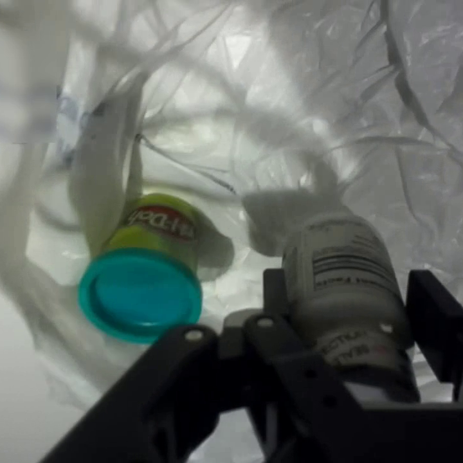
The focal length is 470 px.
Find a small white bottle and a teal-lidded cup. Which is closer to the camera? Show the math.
Small white bottle: at (335, 256), depth ≈ 15.0 cm
Teal-lidded cup: at (141, 292), depth ≈ 18.5 cm
Depths: 15.0 < 18.5
Answer: small white bottle
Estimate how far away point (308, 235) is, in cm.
16.3
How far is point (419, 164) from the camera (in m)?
0.192
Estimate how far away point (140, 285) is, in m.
0.183
